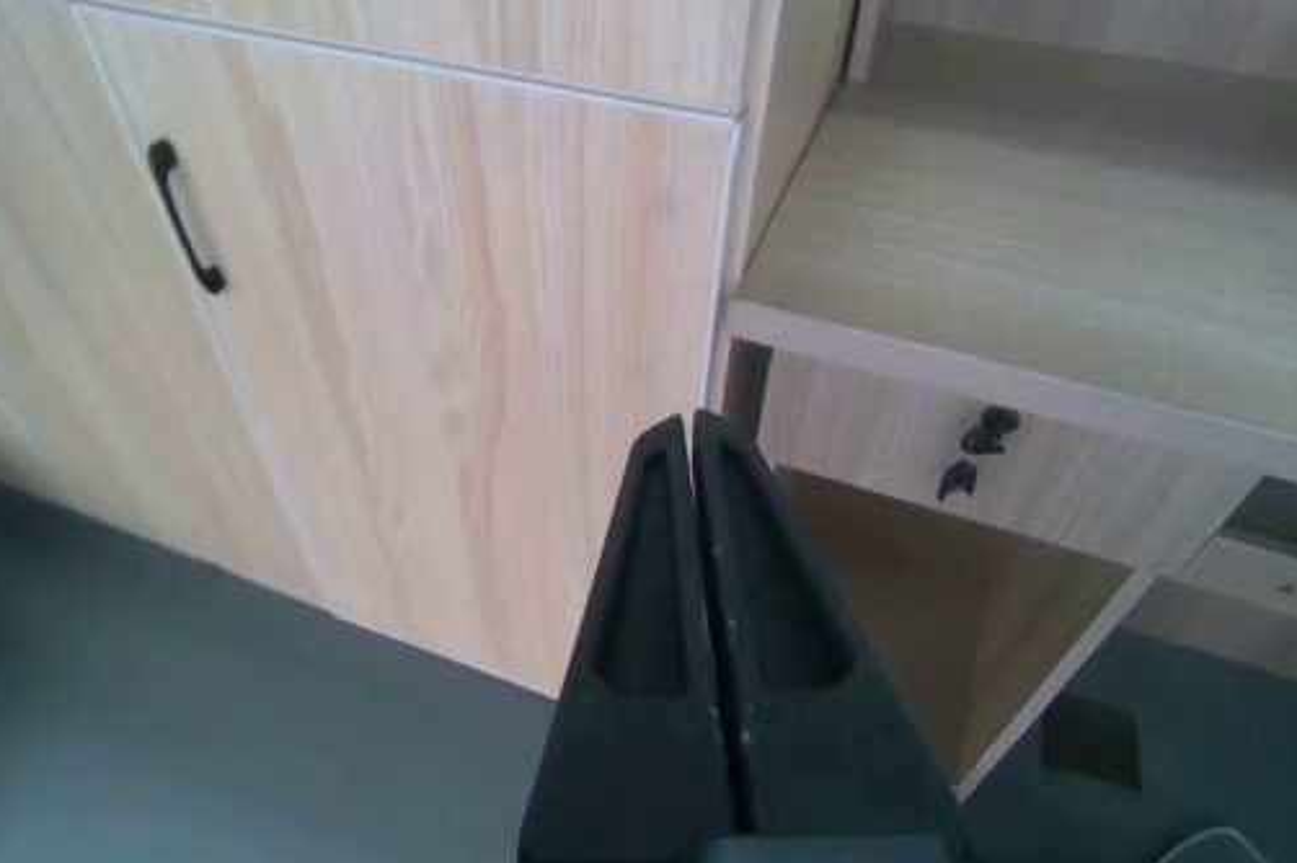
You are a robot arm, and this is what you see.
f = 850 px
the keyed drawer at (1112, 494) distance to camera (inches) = 20.4
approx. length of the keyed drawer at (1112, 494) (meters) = 0.283
